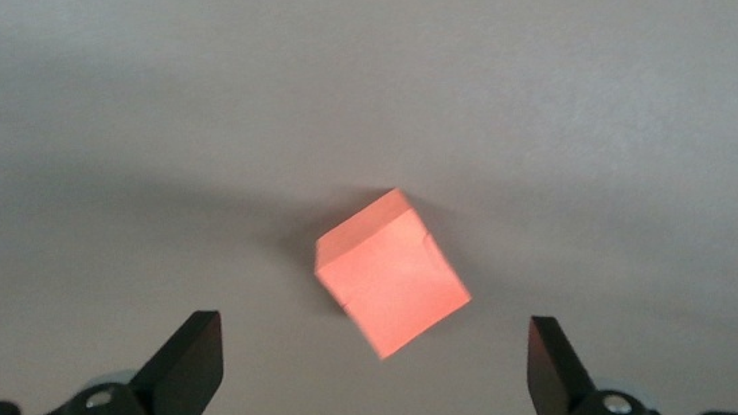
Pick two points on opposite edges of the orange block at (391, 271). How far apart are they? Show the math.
Actual span ≈ 5.9 cm
Edges: (340, 306), (435, 242)
Span in the image = √((435 - 340)² + (306 - 242)²) = 115 px
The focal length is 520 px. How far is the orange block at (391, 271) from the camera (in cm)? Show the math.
Depth = focal length · actual span / span in the image = 520 · 5.9 / 115 = 26.7 cm
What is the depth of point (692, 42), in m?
0.343
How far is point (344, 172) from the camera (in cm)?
32.0
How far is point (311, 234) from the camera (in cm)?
32.2
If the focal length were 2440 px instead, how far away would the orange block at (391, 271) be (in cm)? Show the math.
Depth = focal length · actual span / span in the image = 2440 · 5.9 / 115 = 125.2 cm
